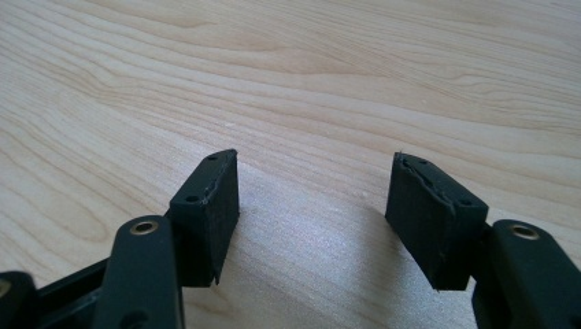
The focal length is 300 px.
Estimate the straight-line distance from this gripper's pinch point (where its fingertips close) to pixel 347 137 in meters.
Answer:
0.03

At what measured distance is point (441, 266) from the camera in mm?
69

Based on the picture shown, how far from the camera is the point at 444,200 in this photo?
0.07m

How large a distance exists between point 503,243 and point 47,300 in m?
0.09

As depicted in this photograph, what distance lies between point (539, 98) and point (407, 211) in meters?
0.13

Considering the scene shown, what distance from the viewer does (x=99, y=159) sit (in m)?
0.12

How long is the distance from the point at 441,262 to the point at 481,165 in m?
0.08

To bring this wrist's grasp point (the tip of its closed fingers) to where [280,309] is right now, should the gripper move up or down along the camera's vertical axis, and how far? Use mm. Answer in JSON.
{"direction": "down", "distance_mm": 37}

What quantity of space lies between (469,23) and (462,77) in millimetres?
65

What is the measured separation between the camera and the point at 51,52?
0.16 meters

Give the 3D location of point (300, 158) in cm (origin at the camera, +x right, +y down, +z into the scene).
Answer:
(0.4, -0.2, 12.3)

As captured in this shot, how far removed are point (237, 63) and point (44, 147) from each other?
94mm

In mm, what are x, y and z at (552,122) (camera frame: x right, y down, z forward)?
(129, -20, 145)

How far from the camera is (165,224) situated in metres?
0.07

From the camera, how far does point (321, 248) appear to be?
3.95 inches

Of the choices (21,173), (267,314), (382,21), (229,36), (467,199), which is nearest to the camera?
(467,199)

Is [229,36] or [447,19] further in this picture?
[447,19]

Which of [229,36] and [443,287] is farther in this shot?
[229,36]

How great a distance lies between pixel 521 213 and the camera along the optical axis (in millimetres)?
113

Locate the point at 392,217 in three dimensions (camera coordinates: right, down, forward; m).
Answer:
(0.036, 0.018, 0.103)

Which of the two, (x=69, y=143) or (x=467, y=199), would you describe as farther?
(x=69, y=143)

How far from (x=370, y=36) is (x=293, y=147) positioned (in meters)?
0.10

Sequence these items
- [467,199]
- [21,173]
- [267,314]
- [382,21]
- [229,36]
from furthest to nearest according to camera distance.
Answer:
1. [382,21]
2. [229,36]
3. [21,173]
4. [267,314]
5. [467,199]

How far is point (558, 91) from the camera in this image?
0.16 meters

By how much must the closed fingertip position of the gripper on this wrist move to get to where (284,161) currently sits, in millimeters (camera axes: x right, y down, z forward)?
(-11, -8, 10)

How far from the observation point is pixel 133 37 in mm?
169

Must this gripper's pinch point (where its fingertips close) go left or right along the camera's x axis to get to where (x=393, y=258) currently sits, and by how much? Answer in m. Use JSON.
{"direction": "right", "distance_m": 0.026}
